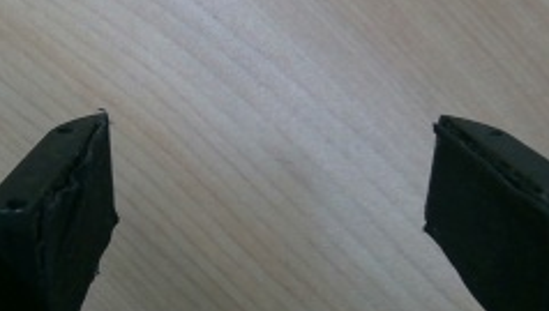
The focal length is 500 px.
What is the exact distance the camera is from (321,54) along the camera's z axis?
171 millimetres

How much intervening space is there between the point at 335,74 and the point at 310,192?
0.04m

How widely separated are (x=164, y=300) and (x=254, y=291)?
0.03m

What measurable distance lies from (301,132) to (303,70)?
0.069 feet

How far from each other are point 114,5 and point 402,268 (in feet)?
0.43

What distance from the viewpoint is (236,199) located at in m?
0.17

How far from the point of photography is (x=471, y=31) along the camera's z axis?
6.98 inches

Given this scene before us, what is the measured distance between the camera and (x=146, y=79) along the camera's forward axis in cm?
16.4

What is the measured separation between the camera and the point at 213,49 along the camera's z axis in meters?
0.17

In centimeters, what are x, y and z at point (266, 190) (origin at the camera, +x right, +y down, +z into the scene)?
(-0.3, 1.1, 16.9)

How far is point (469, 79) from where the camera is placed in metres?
0.18

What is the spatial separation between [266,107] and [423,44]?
0.06 m

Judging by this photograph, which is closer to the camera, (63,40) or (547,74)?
(63,40)

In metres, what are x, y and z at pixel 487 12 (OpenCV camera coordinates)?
(0.074, -0.050, 0.178)

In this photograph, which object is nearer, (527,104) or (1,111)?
(1,111)

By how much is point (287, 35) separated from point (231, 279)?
8.4cm

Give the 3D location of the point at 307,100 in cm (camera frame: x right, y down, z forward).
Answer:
(1.1, -1.9, 17.1)

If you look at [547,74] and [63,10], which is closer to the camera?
[63,10]

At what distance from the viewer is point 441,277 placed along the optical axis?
177mm

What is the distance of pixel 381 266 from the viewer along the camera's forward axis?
0.573 feet

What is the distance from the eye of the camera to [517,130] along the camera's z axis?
0.18m
